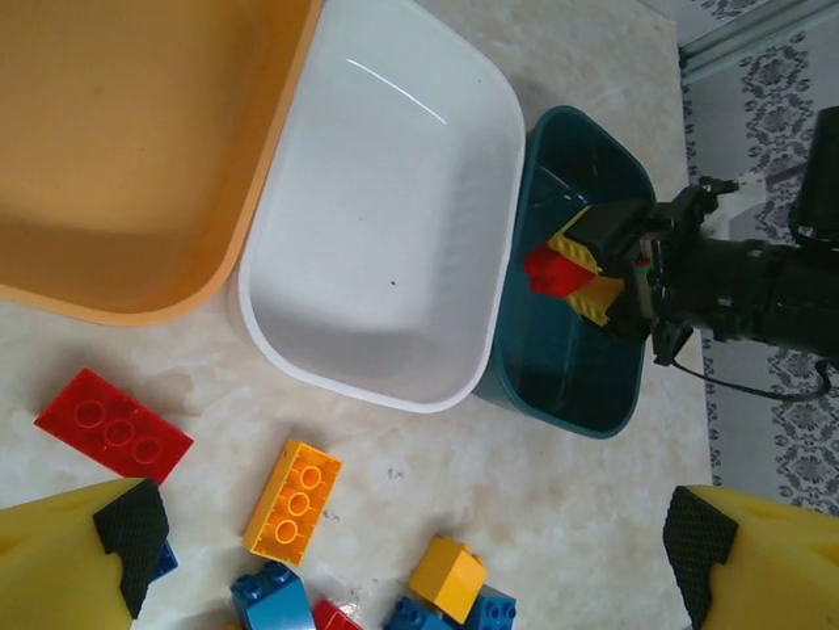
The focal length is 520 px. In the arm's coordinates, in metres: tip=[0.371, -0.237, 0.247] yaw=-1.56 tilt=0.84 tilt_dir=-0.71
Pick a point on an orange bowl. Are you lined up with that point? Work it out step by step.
Orange bowl: pixel (117, 158)
Spot straight below the gripper: (169, 431)
Error right in the image ≈ -0.032 m
Error up in the image ≈ 0.144 m
Image right, in the arm's axes = (cos(yaw), sin(yaw)) = (cos(-1.56), sin(-1.56)) = (0.011, -1.000)
Image up, in the arm's axes = (-sin(yaw), cos(yaw)) = (1.000, 0.011)
Move = error right × image right + error up × image up = -0.032 × (0.011, -1.000) + 0.144 × (1.000, 0.011) = (0.144, 0.034) m
New position = tip + move = (0.371, -0.237) + (0.144, 0.034) = (0.515, -0.203) m
Length of the move = √(0.144² + 0.034²) = 0.148 m
Lined up (within 0.02 m)? 0.148 ≥ 0.02, so no
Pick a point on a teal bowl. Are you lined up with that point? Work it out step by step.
Teal bowl: pixel (564, 381)
Spot straight below the gripper: (169, 431)
Error right in the image ≈ 0.326 m
Error up in the image ≈ 0.031 m
Image right, in the arm's axes = (cos(yaw), sin(yaw)) = (cos(-1.56), sin(-1.56)) = (0.011, -1.000)
Image up, in the arm's axes = (-sin(yaw), cos(yaw)) = (1.000, 0.011)
Move = error right × image right + error up × image up = 0.326 × (0.011, -1.000) + 0.031 × (1.000, 0.011) = (0.035, -0.326) m
New position = tip + move = (0.371, -0.237) + (0.035, -0.326) = (0.406, -0.563) m
Length of the move = √(0.035² + (-0.326)²) = 0.328 m
Lined up (within 0.02 m)? 0.328 ≥ 0.02, so no
